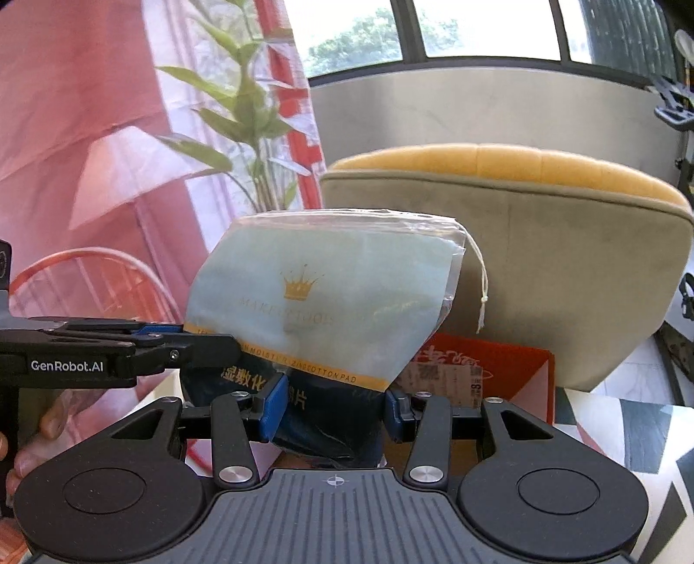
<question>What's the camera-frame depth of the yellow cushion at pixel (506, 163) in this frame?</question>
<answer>7.9 inches</answer>
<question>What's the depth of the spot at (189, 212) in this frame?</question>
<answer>21.1 inches</answer>
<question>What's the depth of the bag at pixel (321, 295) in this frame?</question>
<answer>5.8 inches</answer>
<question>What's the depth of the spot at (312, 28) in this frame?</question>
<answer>49.2 inches</answer>
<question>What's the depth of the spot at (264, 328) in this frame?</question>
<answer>6.2 inches</answer>
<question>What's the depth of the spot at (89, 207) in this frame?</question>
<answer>14.8 inches</answer>
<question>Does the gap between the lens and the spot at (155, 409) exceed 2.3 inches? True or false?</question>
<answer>true</answer>
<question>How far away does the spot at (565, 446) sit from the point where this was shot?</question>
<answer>2.2 inches</answer>
